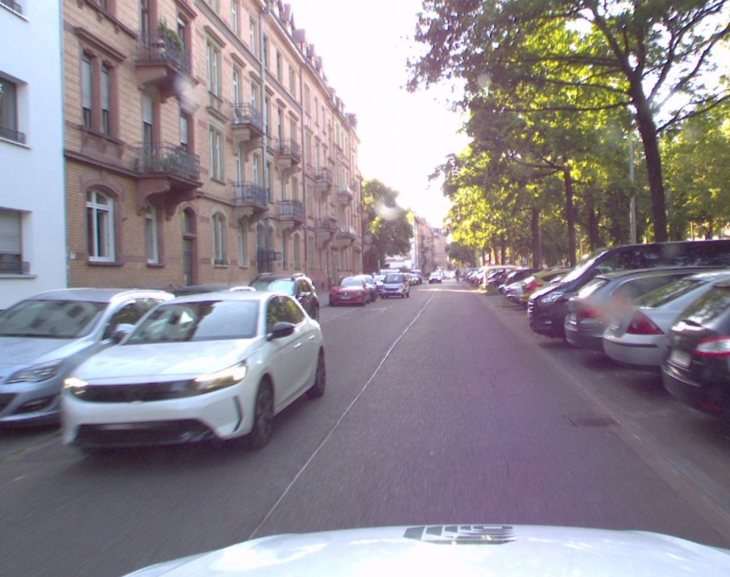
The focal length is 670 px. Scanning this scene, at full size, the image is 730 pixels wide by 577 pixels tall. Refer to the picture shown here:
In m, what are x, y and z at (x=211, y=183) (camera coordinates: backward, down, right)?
(-28.77, -4.34, -6.23)

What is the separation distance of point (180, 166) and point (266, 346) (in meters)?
17.9

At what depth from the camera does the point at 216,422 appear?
5884 millimetres

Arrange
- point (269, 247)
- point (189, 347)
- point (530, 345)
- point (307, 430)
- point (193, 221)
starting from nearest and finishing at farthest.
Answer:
point (189, 347) → point (307, 430) → point (530, 345) → point (193, 221) → point (269, 247)

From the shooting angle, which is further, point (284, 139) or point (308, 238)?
point (308, 238)

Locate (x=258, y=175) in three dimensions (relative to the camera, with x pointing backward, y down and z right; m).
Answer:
(-36.24, -5.98, -5.42)

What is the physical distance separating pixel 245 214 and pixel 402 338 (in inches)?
684

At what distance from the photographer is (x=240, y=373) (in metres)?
6.20

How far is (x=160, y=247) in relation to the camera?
24.0m

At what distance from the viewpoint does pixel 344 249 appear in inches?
2431

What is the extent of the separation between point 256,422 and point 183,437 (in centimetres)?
65

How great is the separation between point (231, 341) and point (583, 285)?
21.1 ft

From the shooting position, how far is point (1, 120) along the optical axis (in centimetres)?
1674

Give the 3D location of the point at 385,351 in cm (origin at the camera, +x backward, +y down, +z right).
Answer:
(-1346, 122, 48)

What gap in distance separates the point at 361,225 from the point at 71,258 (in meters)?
57.1

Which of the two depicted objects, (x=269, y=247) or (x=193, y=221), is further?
(x=269, y=247)

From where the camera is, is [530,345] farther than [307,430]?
Yes

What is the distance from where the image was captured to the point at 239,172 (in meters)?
33.4

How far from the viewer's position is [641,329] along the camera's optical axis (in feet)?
24.9

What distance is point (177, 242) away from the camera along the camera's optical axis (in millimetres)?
25216

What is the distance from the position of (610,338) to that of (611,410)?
3.94 ft

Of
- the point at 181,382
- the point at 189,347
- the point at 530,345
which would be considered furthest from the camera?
the point at 530,345

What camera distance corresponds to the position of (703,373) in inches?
209
